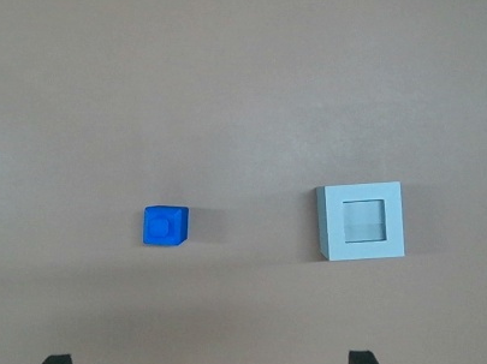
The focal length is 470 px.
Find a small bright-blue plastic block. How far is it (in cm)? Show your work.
Location: (165, 222)
Opposite edges: (143, 225), (186, 225)
Size in the image = 186 - 143 = 43 px
Actual size ≈ 5.3 cm
Depth = focal length * actual size / size in the image = 470 * 5.3 / 43 = 57.9 cm
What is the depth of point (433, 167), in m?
0.628
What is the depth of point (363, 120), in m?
0.630
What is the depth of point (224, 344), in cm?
63.8
